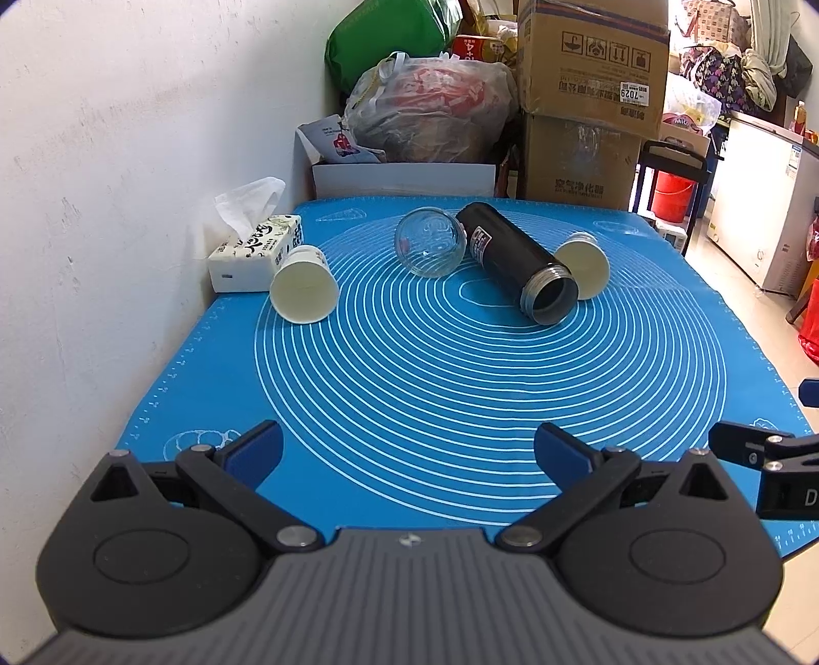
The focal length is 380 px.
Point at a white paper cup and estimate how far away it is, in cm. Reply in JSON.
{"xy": [302, 289], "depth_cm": 36.6}
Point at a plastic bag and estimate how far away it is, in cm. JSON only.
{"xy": [416, 109], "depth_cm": 66.5}
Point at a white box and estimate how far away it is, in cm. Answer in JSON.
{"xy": [337, 181], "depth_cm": 71.5}
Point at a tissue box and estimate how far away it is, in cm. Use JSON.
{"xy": [240, 266], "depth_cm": 41.3}
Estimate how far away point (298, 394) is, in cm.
30.8
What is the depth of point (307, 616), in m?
0.04
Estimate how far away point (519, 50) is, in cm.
63.4
